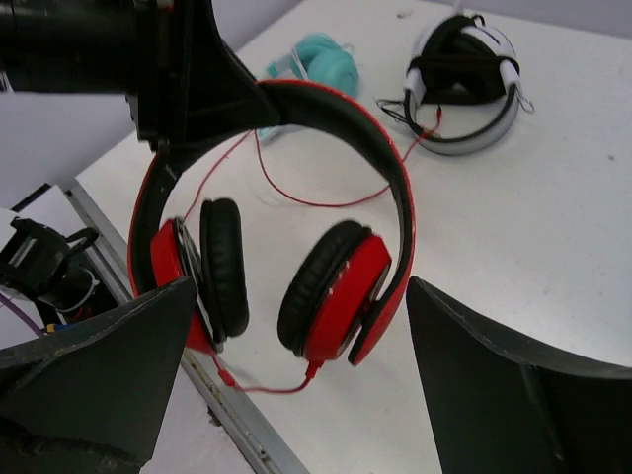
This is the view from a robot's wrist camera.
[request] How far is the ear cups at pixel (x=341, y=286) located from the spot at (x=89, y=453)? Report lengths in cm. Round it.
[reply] About 14 cm.
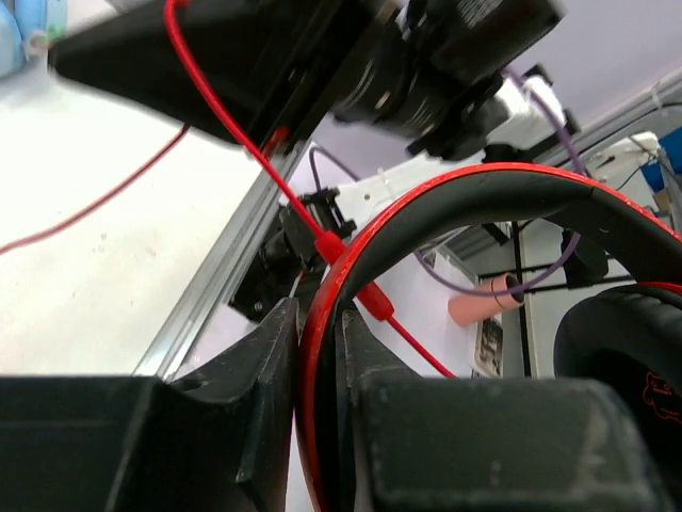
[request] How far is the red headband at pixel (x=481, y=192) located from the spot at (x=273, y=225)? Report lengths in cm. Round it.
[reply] About 49 cm.
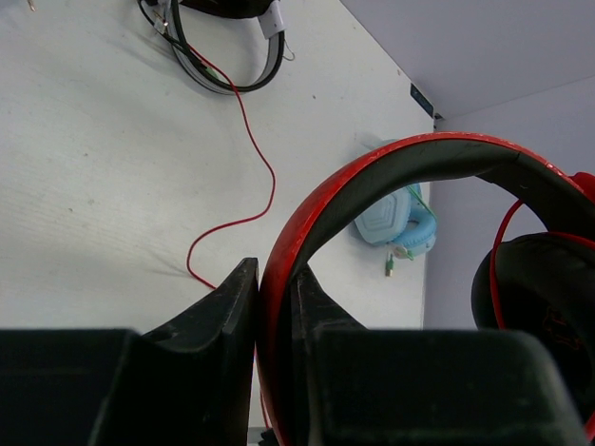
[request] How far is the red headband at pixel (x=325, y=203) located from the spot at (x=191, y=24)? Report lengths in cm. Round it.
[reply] About 42 cm.
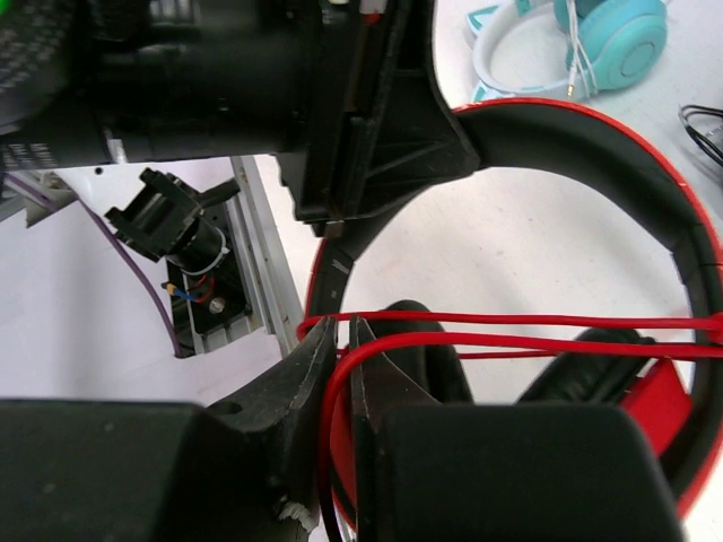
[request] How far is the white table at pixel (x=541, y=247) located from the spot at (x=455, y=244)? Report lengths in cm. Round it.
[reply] About 8 cm.
